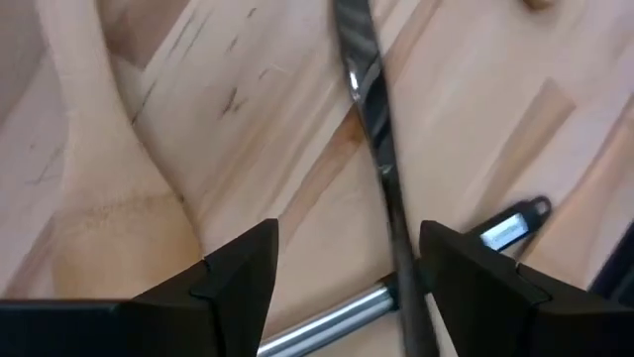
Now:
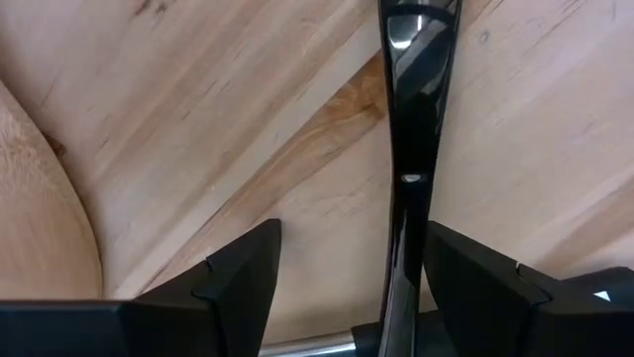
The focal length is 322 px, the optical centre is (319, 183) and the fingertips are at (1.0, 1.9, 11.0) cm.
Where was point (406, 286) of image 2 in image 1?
[403, 243]
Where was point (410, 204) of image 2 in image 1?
[390, 188]
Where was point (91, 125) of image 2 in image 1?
[197, 182]
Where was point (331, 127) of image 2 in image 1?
[334, 153]
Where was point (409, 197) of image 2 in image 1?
[388, 183]
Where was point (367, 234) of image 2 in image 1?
[369, 214]
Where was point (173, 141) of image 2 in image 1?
[246, 181]
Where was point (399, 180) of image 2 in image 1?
[381, 174]
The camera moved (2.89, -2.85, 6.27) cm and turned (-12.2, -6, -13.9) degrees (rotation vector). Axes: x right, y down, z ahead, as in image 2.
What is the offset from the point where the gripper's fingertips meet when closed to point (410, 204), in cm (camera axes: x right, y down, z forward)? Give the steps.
Match in image 1: (390, 188)
Lens distortion: small
With the camera's turn undone = (390, 188) rotated by (12.2, 6, 13.9) degrees = (432, 140)
Parallax in y = 140 - 204 = -64 px
Pixels from centre = 140 - 183 = -43 px
Depth = (focal length · move down - pixels from centre · move ahead) / parallax = (322 · (-2.85) - (-43) · 6.27) / (-64) = (-917.7 - (-269.61)) / (-64) = -648.09 / (-64) = 10.1 cm
Right of the camera = (x - centre x) · depth / focal length = (410 - 319) · 10.1 / 322 = 2.9 cm
Down from the camera = (y - centre y) · depth / focal length = (204 - 183) · 10.1 / 322 = 0.7 cm
Offset = (right, down, depth) - fingertips = (2.9, 0.7, 10.1) - (1.0, 1.9, 11.0) = (1.9, -1.2, -0.9) cm
Is that point where the fingertips would close? maybe
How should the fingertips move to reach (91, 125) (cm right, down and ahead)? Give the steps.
Match in image 1: (197, 182)
Lens distortion: small
With the camera's turn undone = (197, 182) rotated by (12.2, 6, 13.9) degrees = (243, 89)
Parallax in x = 243 - 91 = 152 px
Pixels from centre = 243 - 319 = -76 px
Depth = (focal length · move right - pixels from centre · move ahead) / parallax = (322 · 2.89 - (-76) · 6.27) / 152 = (930.58 - (-476.52)) / 152 = 1407.1 / 152 = 9.3 cm
Right of the camera = (x - centre x) · depth / focal length = (91 - 319) · 9.3 / 322 = -6.6 cm
Down from the camera = (y - centre y) · depth / focal length = (125 - 183) · 9.3 / 322 = -1.7 cm
Offset = (right, down, depth) - fingertips = (-6.6, -1.7, 9.3) - (1.0, 1.9, 11.0) = (-7.6, -3.6, -1.7) cm
Is that point where the fingertips would close? no
